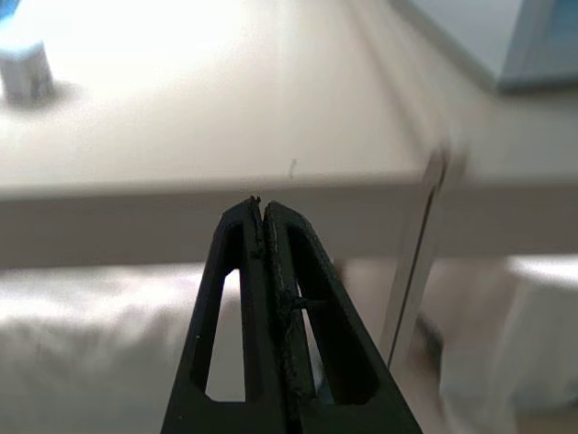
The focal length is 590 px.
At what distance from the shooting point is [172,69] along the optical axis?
2.108ft

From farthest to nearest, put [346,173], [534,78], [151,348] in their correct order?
[151,348] > [534,78] > [346,173]

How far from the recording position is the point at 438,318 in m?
0.909

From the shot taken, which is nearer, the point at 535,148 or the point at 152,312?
the point at 535,148

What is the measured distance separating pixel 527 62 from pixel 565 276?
0.314 m

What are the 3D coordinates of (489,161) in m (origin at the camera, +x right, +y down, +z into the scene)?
(0.164, -0.045, 0.525)

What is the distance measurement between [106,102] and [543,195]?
406 mm

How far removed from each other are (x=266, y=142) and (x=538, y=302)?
18.23 inches

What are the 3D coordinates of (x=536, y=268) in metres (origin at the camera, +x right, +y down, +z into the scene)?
(0.307, 0.067, 0.792)

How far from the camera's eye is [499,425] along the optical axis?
0.860m

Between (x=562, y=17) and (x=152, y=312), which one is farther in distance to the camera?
(x=152, y=312)

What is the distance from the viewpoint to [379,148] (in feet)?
1.732

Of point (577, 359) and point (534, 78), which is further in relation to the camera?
point (577, 359)

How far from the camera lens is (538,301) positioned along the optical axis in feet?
2.607

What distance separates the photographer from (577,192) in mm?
524

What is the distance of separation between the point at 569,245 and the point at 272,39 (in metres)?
0.382

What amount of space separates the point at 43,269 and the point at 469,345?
61.1cm

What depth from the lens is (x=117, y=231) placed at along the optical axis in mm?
503

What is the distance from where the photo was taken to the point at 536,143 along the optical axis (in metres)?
0.548

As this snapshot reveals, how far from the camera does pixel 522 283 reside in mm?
797

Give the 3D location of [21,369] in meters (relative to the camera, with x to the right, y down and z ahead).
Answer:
(-0.367, 0.208, 0.766)

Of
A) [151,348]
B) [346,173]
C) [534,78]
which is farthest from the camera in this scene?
[151,348]

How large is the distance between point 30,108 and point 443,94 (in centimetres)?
40.4
